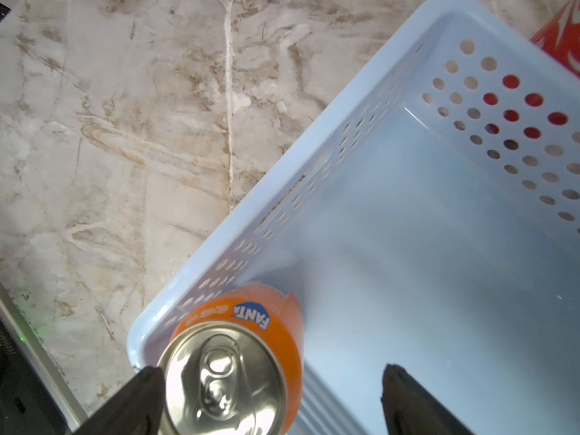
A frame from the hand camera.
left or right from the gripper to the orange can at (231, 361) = left
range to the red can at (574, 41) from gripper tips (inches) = 8.2
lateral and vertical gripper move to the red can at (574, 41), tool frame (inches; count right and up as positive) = (5.9, 4.3)
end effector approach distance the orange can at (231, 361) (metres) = 0.009
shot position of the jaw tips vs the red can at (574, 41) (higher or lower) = lower
